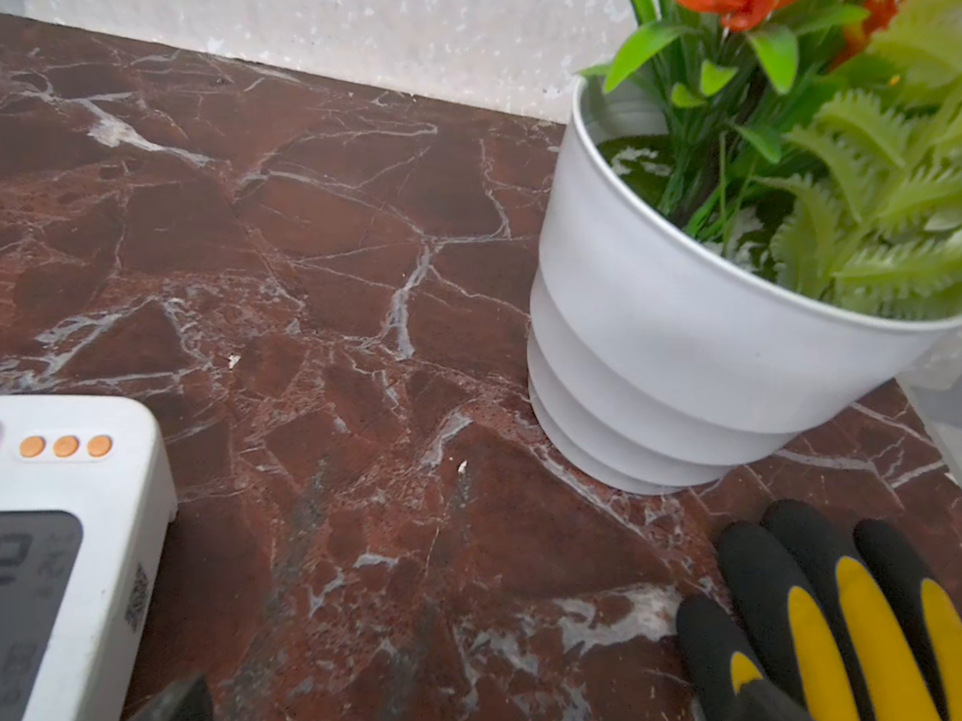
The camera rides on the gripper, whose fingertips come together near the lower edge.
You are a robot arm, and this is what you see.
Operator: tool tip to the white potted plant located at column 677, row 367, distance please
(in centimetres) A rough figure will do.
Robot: Estimated at 10cm.
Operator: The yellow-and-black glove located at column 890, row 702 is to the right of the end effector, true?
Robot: Yep
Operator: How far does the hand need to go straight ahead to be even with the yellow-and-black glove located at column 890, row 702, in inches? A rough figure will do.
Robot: Approximately 2in.
